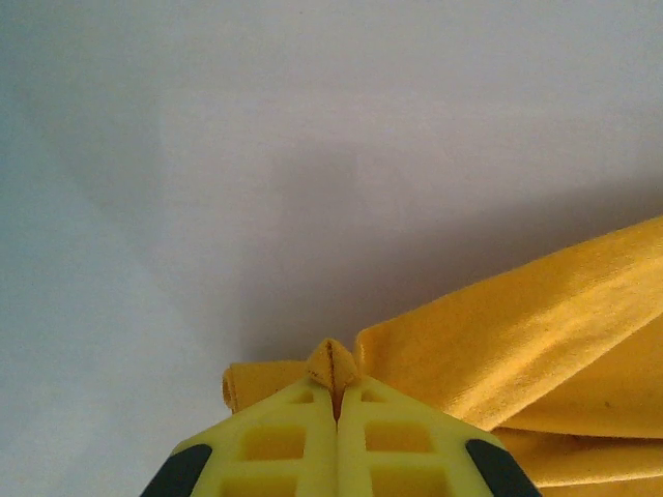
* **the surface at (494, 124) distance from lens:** 5.6 inches
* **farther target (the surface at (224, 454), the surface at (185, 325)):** the surface at (185, 325)
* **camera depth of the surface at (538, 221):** 5.8 inches
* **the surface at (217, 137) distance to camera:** 5.4 inches
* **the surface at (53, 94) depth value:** 5.2 inches
